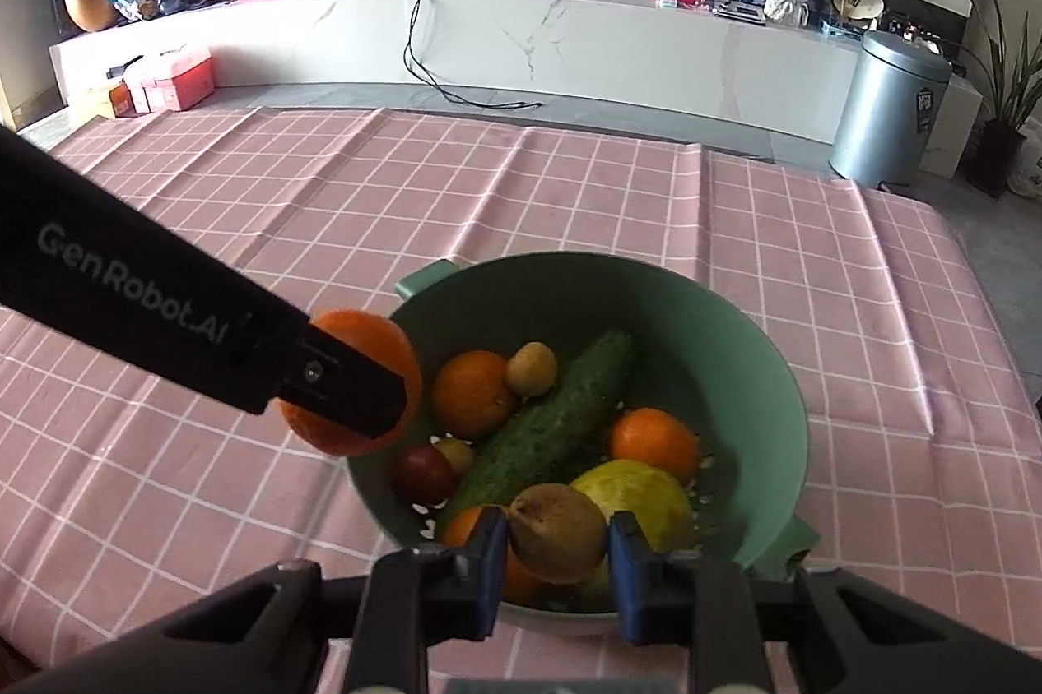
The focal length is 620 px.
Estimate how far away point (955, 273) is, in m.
0.481
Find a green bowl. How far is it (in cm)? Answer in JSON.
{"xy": [708, 364], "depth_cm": 31.4}
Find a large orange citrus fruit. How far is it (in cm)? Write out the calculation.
Location: (470, 394)
Opposite edges: (460, 354), (484, 436)
Size in pixels = √((484 - 460)² + (436 - 354)²) = 85 px
Real size ≈ 4.2 cm
Distance = focal length · real size / size in pixels = 620 · 4.2 / 85 = 30.6 cm
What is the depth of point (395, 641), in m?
0.069
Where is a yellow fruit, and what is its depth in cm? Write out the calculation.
Location: (634, 487)
Opposite edges: (594, 467), (694, 533)
Size in pixels = √((694 - 594)² + (533 - 467)²) = 120 px
Real size ≈ 5.0 cm
Distance = focal length · real size / size in pixels = 620 · 5.0 / 120 = 25.8 cm
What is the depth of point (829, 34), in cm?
143.8
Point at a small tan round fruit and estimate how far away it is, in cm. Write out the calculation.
Location: (557, 528)
Opposite edges: (519, 495), (595, 570)
Size in pixels = √((595 - 519)² + (570 - 495)²) = 107 px
Real size ≈ 2.5 cm
Distance = focal length · real size / size in pixels = 620 · 2.5 / 107 = 14.5 cm
